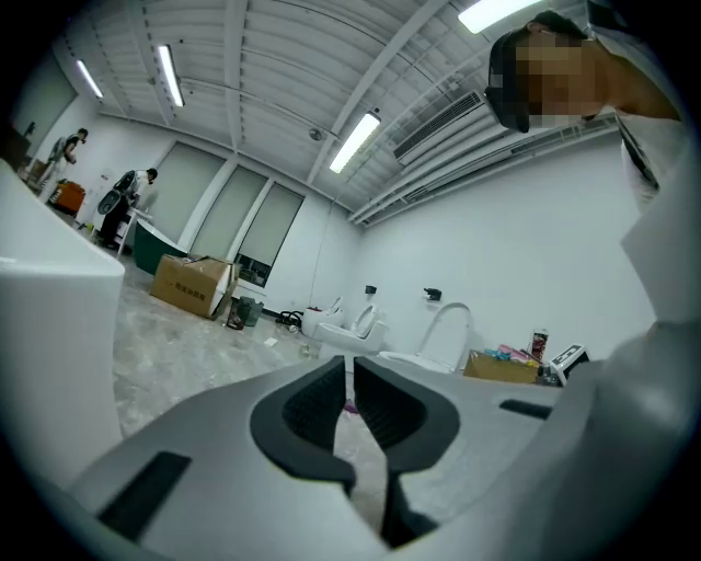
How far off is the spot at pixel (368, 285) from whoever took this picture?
2847 mm or so.
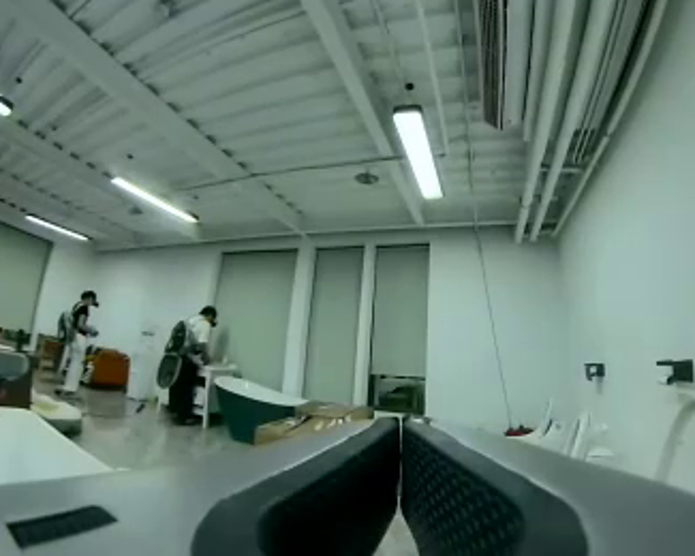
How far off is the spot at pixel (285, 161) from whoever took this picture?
3170 mm or so.
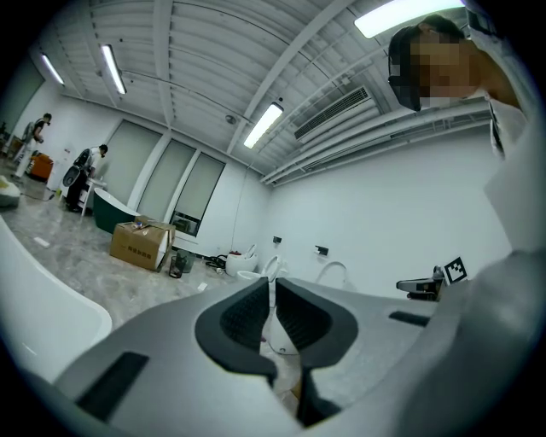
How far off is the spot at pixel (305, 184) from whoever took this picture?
2653 mm or so.
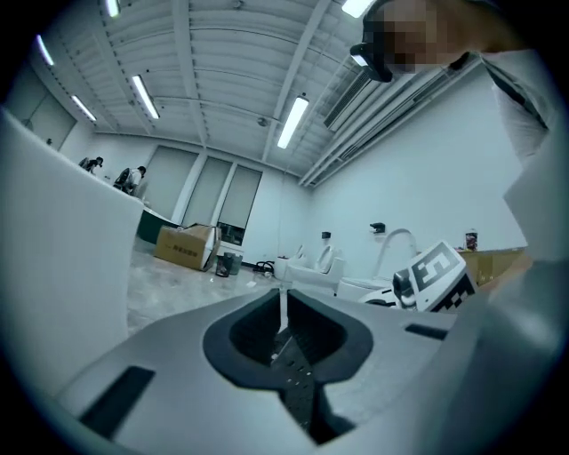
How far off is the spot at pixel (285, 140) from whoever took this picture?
2383 mm or so.
